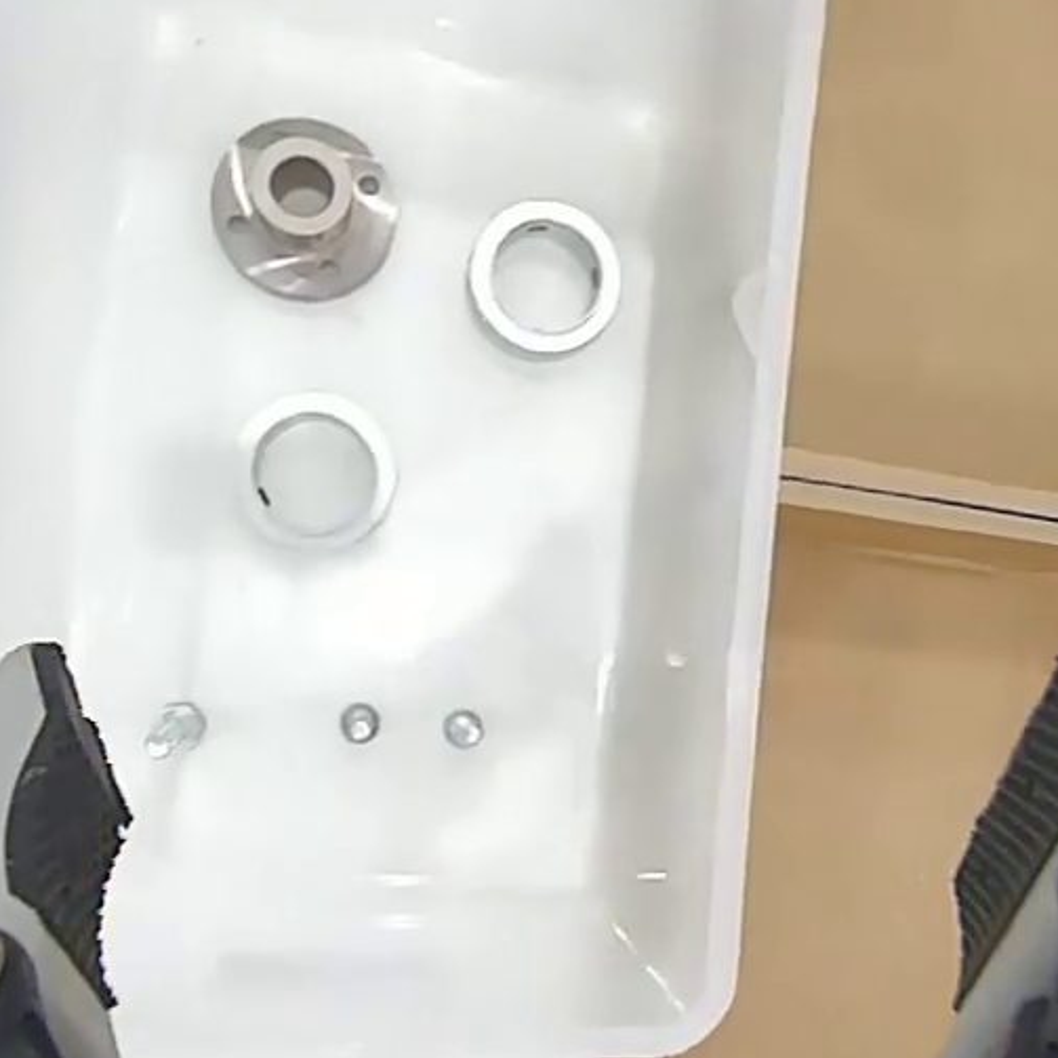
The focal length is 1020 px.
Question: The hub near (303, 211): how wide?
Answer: 5.4 cm

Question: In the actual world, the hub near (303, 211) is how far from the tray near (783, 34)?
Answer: 15.0 cm

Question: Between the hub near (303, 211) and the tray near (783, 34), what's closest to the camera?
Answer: the tray

